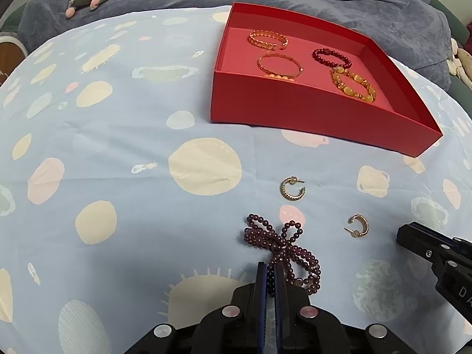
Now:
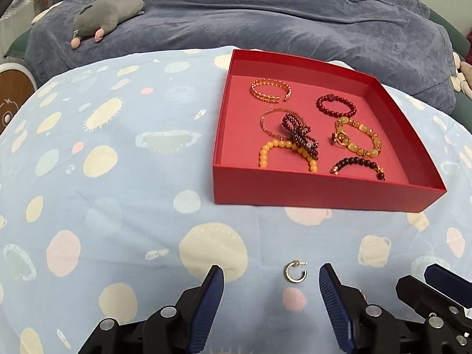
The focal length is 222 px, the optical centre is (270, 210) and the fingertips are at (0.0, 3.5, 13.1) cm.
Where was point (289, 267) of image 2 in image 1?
[286, 183]
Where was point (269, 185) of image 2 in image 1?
[268, 97]
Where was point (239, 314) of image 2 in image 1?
[229, 228]
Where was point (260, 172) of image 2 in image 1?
[262, 80]
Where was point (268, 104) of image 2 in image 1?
[265, 50]
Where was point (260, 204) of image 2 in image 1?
[256, 124]
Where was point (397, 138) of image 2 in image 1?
[392, 91]
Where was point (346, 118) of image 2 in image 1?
[341, 68]
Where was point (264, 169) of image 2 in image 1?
[265, 78]
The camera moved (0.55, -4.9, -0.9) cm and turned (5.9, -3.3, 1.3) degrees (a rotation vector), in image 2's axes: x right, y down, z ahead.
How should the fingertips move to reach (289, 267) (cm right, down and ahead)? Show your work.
Same point in image 1: (286, 183)
Lens distortion: small
Without the rotation = (286, 183) rotated by (-5.9, 3.3, -1.3) degrees = (298, 205)
Parallax in y = 205 - 267 = -62 px
Pixels from centre = 205 - 210 = -5 px
Depth = (focal length * move down - pixels from centre * move ahead) / parallax = (222 * (-4.9) - (-5) * (-0.9)) / (-62) = (-1087.8 - 4.5) / (-62) = -1092.3 / (-62) = 17.6 cm
Right of the camera = (x - centre x) * depth / focal length = (289 - 270) * 17.6 / 222 = 1.5 cm
Down from the camera = (y - centre y) * depth / focal length = (267 - 210) * 17.6 / 222 = 4.5 cm
From the fingertips = (right, down, depth) - fingertips = (1.5, 4.5, 17.6) - (0.0, 3.5, 13.1) = (1.5, 1.0, 4.5) cm
Between the fingers? no
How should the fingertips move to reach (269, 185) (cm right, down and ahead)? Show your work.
Same point in image 1: (268, 97)
Lens distortion: too large to triangulate
Estimated depth ≈ 16.7 cm
Right of the camera = (x - centre x) * depth / focal length = (269 - 270) * 16.7 / 222 = -0.1 cm
Down from the camera = (y - centre y) * depth / focal length = (185 - 210) * 16.7 / 222 = -1.9 cm
From the fingertips = (right, down, depth) - fingertips = (-0.1, -1.9, 16.7) - (0.0, 3.5, 13.1) = (-0.1, -5.4, 3.6) cm
Between the fingers? no
